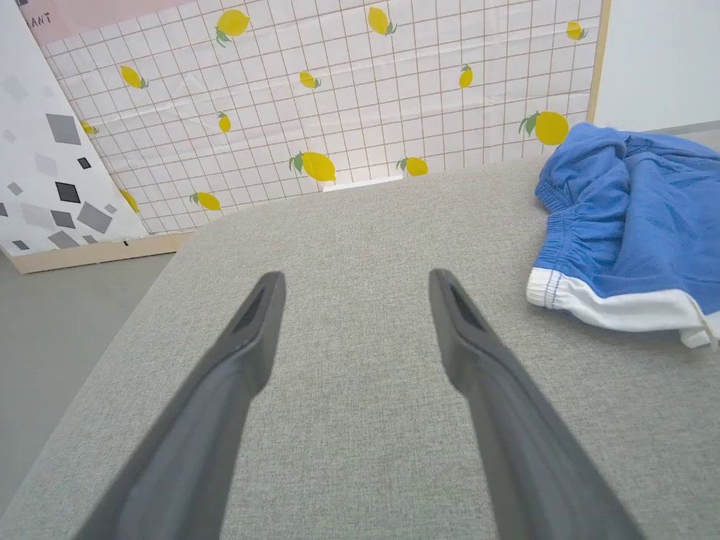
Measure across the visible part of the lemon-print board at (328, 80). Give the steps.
Real span ≈ 125.8 cm
Edges: (86, 132), (598, 23)
Apparent span = √((598 − 86)² + (132 − 23)²) = 523 px
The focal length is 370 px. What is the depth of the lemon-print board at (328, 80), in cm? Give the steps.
Depth = focal length × real span ÷ apparent span = 370 × 125.8 ÷ 523 = 89.0 cm
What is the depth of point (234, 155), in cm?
97.8
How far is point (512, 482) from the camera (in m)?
0.061
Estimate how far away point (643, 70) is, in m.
0.948
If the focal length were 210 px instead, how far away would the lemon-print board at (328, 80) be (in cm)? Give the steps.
Depth = focal length × real span ÷ apparent span = 210 × 125.8 ÷ 523 = 50.5 cm
